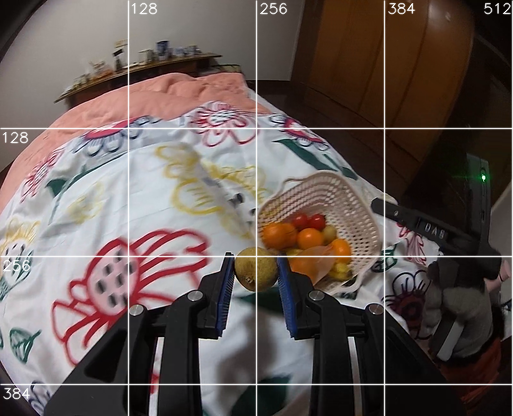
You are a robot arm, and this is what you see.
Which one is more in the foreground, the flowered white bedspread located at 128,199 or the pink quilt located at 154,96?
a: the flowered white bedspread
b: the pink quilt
a

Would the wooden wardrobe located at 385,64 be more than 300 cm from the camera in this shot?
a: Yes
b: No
b

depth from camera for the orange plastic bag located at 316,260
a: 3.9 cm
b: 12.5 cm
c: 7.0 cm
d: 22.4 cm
d

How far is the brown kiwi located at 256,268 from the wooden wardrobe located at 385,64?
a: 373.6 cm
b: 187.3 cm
b

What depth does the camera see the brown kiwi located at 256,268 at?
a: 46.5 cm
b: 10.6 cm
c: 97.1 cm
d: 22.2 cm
b

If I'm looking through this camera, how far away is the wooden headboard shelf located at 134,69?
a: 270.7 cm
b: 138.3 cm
b

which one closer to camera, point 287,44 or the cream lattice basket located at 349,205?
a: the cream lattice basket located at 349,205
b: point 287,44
a

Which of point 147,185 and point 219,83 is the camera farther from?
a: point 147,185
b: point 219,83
b

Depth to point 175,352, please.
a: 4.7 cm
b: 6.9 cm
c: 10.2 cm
a

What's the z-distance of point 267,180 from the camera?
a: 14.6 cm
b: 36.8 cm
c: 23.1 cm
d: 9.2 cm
b

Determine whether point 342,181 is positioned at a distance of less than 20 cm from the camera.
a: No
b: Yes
a

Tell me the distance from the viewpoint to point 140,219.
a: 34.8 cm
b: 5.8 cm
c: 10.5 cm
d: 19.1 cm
d

